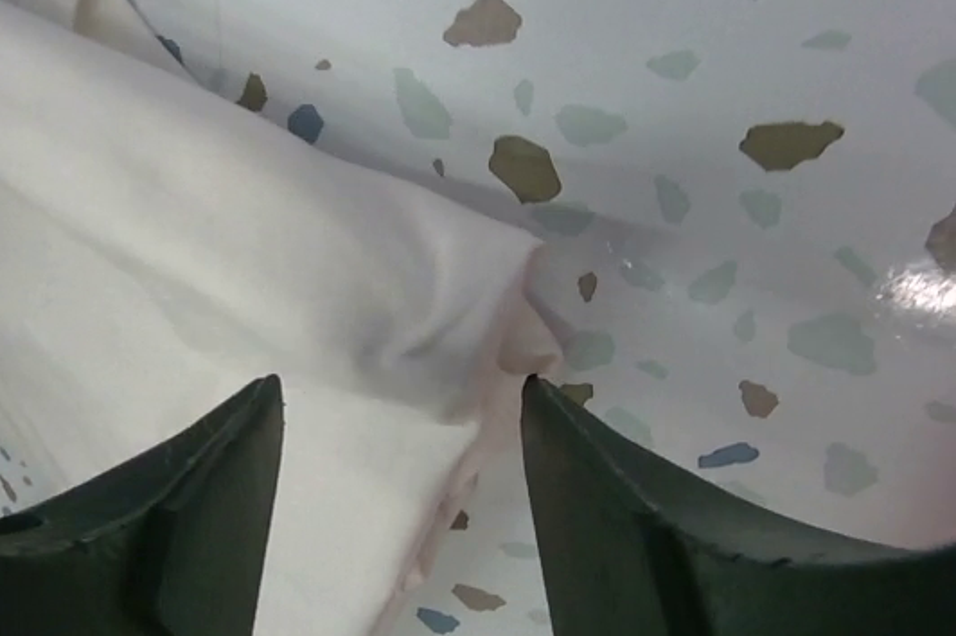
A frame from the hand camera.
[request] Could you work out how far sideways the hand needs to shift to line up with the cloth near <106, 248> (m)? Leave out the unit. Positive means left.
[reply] 0.082
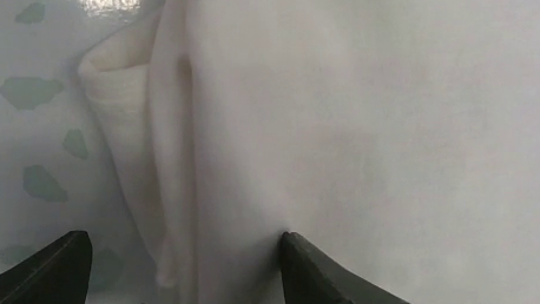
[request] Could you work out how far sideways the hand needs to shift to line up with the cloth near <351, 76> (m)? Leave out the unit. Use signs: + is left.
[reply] -0.054
